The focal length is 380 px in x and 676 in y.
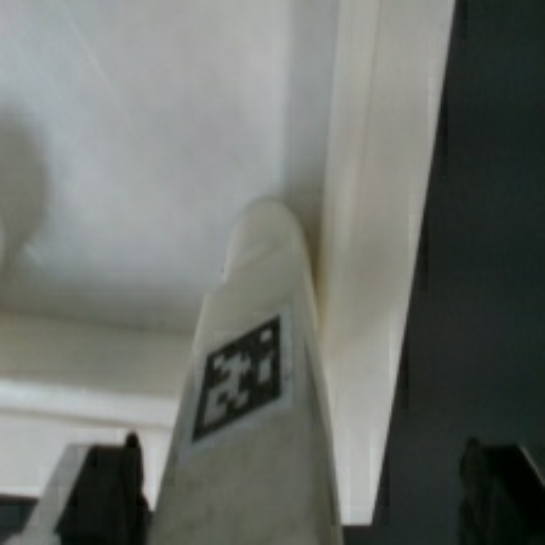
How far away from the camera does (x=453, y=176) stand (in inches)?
5.79

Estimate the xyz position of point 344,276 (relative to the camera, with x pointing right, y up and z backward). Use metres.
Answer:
(0.022, -0.001, -0.126)

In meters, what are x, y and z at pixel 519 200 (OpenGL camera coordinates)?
(0.095, 0.015, -0.150)

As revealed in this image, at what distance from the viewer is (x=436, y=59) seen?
0.362 ft

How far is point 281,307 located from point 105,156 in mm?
82

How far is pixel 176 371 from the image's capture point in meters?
0.145

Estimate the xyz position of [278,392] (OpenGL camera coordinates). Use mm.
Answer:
(0, -15, -79)

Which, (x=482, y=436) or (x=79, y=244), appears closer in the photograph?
(x=79, y=244)

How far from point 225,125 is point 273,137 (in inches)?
0.70

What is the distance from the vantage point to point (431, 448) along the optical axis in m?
0.178

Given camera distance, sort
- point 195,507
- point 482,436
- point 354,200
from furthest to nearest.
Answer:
1. point 482,436
2. point 354,200
3. point 195,507

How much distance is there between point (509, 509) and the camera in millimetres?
72

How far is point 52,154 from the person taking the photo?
0.459 ft

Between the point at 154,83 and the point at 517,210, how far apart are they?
140mm

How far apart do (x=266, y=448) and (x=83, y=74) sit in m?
0.106

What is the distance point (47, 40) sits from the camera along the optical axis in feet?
0.427

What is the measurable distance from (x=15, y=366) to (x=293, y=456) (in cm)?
11.8

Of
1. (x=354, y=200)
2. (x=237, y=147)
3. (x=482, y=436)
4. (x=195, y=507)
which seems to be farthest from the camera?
(x=482, y=436)

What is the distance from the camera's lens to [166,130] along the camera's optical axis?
13.9 centimetres

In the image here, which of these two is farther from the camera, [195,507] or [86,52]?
[86,52]

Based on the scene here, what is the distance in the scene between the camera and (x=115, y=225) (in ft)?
0.482

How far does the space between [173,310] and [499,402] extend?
145mm

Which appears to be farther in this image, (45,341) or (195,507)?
(45,341)
